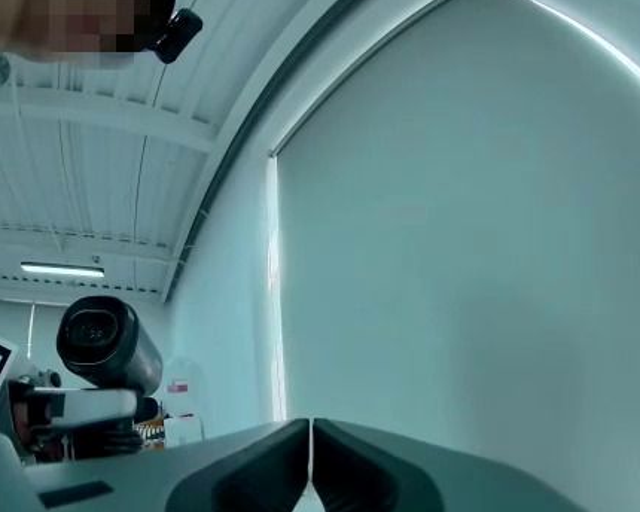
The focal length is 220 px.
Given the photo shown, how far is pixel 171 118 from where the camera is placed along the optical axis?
4.614 ft

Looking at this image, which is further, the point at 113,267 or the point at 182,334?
the point at 113,267

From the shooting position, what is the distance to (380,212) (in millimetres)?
799

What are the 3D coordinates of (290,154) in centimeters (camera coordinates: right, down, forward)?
(-17.6, -65.0, 140.6)

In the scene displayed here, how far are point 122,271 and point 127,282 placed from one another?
41.7 cm

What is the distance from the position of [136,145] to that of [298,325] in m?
1.98

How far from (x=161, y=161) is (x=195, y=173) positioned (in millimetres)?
327

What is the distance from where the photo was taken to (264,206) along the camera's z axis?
51.61 inches

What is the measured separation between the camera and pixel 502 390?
15.06 inches

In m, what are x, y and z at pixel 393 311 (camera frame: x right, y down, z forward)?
(0.229, 0.166, 0.661)

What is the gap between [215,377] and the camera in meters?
1.23

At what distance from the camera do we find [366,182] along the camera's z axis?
87.9 cm

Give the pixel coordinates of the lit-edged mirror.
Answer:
(514,249)

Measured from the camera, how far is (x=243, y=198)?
137.8 cm

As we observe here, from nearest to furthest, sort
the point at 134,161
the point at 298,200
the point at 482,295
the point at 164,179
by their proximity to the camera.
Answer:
1. the point at 482,295
2. the point at 298,200
3. the point at 134,161
4. the point at 164,179

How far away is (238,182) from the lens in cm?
153.8

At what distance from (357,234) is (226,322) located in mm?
892

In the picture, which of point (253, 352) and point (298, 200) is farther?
point (298, 200)
